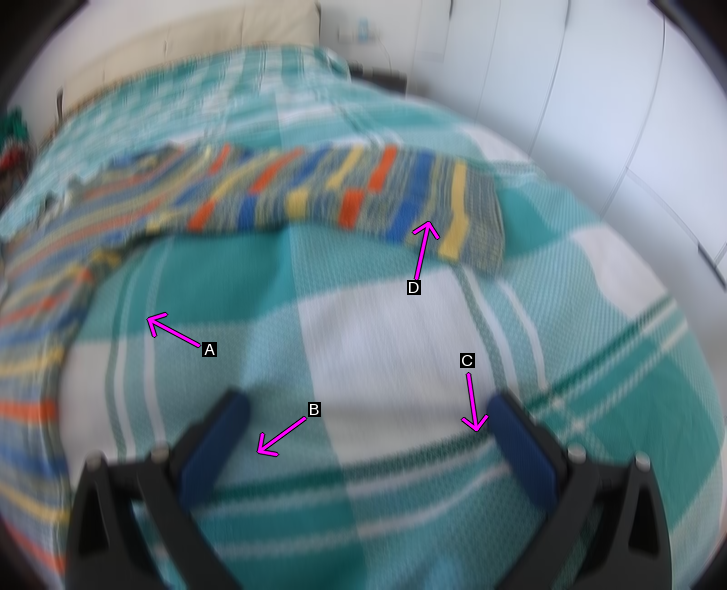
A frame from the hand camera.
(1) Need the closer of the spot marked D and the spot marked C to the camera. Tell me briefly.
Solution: the spot marked C
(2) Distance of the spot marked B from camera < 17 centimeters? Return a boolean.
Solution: true
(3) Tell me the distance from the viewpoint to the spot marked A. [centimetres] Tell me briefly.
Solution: Around 10 centimeters.
